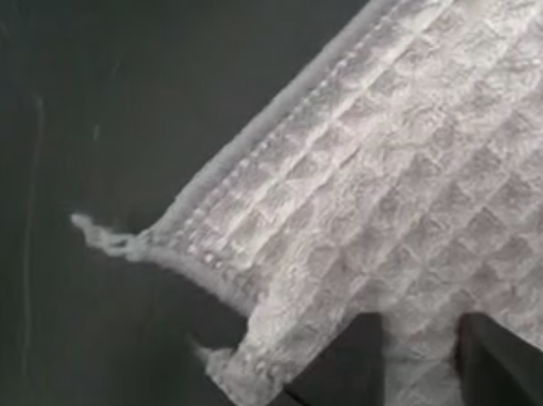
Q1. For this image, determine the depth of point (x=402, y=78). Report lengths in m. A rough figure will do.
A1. 0.10 m from the camera.

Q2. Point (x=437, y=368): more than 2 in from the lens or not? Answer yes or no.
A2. yes

